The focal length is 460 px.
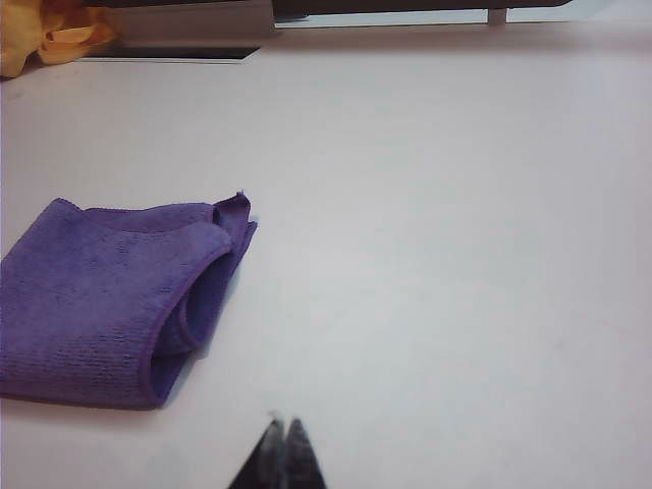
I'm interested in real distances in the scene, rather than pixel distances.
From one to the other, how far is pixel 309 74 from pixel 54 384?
1.494 ft

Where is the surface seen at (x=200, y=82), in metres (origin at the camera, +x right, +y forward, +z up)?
(-0.175, 0.617, 0.214)

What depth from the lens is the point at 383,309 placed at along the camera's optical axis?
0.852 feet

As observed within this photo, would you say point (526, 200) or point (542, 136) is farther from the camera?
point (542, 136)

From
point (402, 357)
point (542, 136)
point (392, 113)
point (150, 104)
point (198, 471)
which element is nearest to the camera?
point (198, 471)

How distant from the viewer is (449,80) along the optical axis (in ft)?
1.615

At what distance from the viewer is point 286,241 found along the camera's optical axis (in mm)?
320

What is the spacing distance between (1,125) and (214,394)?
567 mm

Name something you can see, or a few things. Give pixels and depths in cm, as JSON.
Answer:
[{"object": "purple fuzzy microfiber cloth", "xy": [107, 295], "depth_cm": 27.6}, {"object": "white counter", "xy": [458, 204], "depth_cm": 32.4}]

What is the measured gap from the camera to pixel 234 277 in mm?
300

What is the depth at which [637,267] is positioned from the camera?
25.6cm

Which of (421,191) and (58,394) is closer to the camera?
(58,394)

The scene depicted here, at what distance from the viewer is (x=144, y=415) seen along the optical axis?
0.752 feet

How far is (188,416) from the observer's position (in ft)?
0.737

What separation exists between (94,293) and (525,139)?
0.337 metres

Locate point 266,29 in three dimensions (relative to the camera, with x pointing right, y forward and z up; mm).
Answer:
(-101, 715, 329)

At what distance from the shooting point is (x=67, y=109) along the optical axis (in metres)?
0.607

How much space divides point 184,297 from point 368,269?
0.109 m
